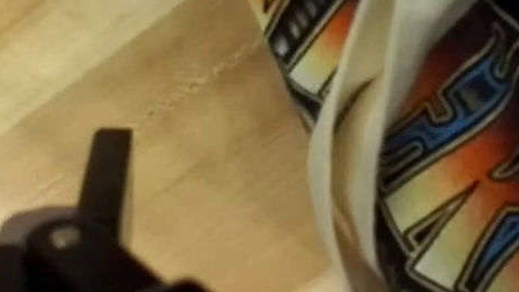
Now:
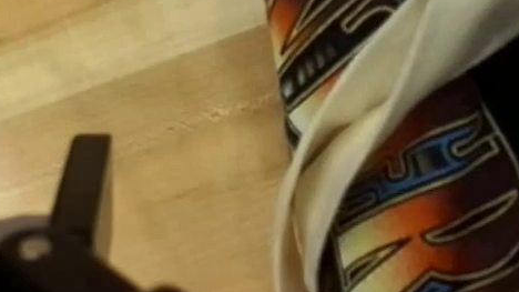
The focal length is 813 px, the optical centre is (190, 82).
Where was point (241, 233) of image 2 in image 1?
[255, 197]
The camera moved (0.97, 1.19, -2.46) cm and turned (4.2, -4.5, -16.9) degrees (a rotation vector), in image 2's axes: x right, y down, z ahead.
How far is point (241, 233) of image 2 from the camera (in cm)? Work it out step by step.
Match in image 1: (255, 197)
Lens distortion: small
With the camera's turn undone = (255, 197) rotated by (-4.2, 4.5, 16.9) degrees = (274, 283)
Parallax in y = 283 − 233 = 50 px
Pixels from centre = 283 − 82 = 201 px
Depth = (focal length × move down − pixels from centre × move ahead) ÷ parallax = (813 × 1.19 − 201 × (-2.46)) ÷ 50 = (967.47 − (-494.46)) ÷ 50 = 1461.93 ÷ 50 = 29.2 cm
